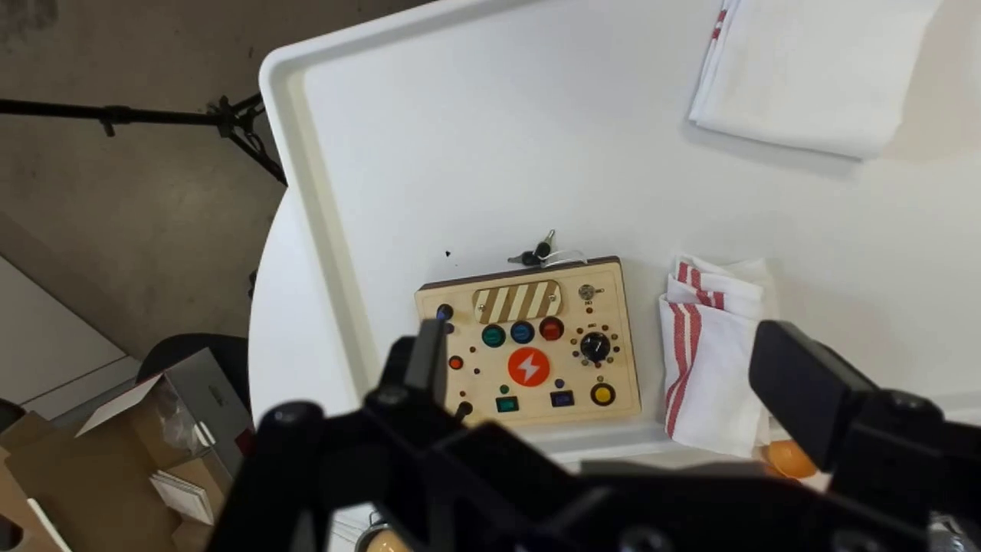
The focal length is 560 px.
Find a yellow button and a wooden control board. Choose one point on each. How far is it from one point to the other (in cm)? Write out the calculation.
Yellow button: at (604, 394), depth ~ 53.1 cm
Wooden control board: at (493, 361), depth ~ 54.4 cm
Difference in the image plane ~ 10.8 cm
Depth difference = 54.4 - 53.1 = 1.3 cm
Straight-line distance = sqrt(difference in the image plane**2 + depth difference**2) = sqrt(10.8**2 + 1.3**2) = 10.9 cm
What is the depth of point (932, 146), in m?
0.45
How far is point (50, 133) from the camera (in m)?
1.62
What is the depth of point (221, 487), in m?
0.89
